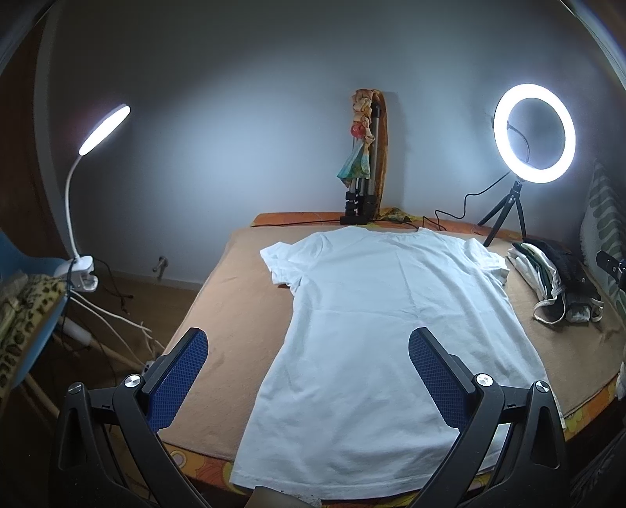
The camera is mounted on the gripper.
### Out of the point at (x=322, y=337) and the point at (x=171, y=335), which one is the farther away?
Comparing the point at (x=322, y=337) with the point at (x=171, y=335), the object at greater depth is the point at (x=171, y=335).

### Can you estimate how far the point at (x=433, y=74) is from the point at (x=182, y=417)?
A string stretched from the point at (x=182, y=417) to the point at (x=433, y=74) would measure 30.1 in.

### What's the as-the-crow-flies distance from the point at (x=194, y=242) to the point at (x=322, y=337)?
The real-world distance between the point at (x=194, y=242) and the point at (x=322, y=337) is approximately 24.6 in.

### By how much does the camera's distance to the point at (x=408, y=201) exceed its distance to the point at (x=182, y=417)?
The point at (x=408, y=201) sits deeper in the scene than the point at (x=182, y=417), by 14.9 in.

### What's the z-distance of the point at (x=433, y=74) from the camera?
The camera sees the point at (x=433, y=74) at a depth of 14.8 in.

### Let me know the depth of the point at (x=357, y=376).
From the look of it, the point at (x=357, y=376) is 9.5 in from the camera.

